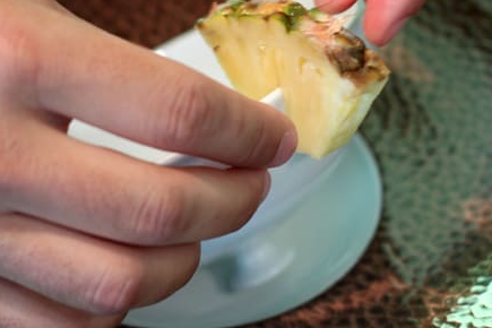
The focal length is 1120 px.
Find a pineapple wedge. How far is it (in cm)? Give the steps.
Position in the image: (298, 66)
Endpoints: (212, 7), (365, 113)
Size in pixels = √((365 − 212)² + (113 − 7)²) = 186 px
True size ≈ 5.6 cm
Distance from the camera = focal length × true size ÷ size in pixels = 1120 × 5.6 ÷ 186 = 33.7 cm
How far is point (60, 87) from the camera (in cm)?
28.2
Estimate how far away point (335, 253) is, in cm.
40.0
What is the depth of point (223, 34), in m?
0.35
